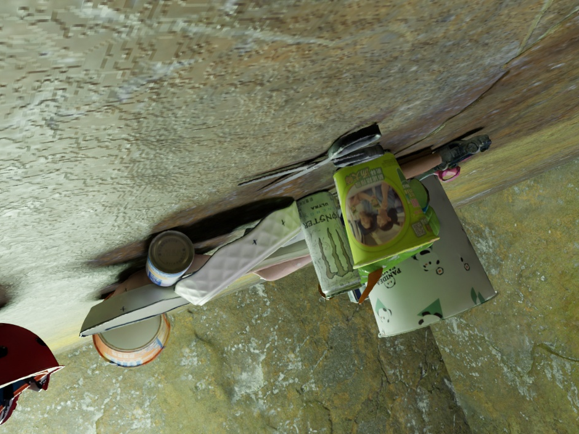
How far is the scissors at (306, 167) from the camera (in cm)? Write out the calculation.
Edges: (242, 185), (377, 123)
Actual span across the line of sight ≈ 15.4 cm
Apparent span = √((377 - 242)² + (185 - 123)²) = 149 px
Focal length ≈ 570 px
Depth = focal length · actual span / apparent span = 570 · 15.4 / 149 = 58.9 cm
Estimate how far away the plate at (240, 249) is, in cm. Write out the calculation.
Edges: (181, 297), (298, 212)
Actual span across the line of sight ≈ 19.8 cm
Apparent span = √((298 - 181)² + (297 - 212)²) = 145 px
Depth = focal length · actual span / apparent span = 570 · 19.8 / 145 = 77.8 cm
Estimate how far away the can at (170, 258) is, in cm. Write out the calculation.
Edges: (170, 230), (170, 285)
Actual span across the line of sight ≈ 7.1 cm
Apparent span = 285 - 230 = 55 px
Depth = focal length · actual span / apparent span = 570 · 7.1 / 55 = 73.6 cm
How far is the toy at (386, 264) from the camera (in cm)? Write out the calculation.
Edges: (419, 179), (353, 301)
Actual span across the line of sight ≈ 21.5 cm
Apparent span = √((419 - 353)² + (301 - 179)²) = 139 px
Depth = focal length · actual span / apparent span = 570 · 21.5 / 139 = 88.2 cm
